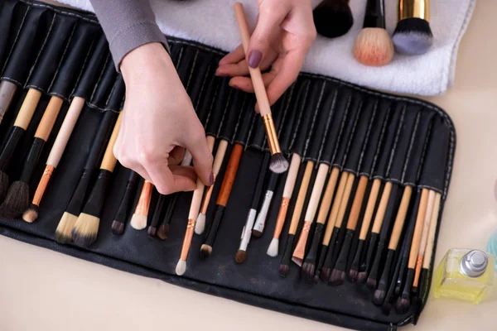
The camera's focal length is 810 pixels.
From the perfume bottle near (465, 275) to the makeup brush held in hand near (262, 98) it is 10 inches.
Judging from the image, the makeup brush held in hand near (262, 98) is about 7 inches long.
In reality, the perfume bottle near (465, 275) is 2 inches wide.
